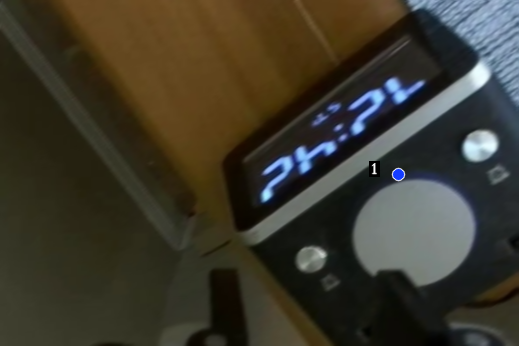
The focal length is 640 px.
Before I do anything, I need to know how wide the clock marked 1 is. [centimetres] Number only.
9.7
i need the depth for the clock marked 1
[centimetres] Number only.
21.0
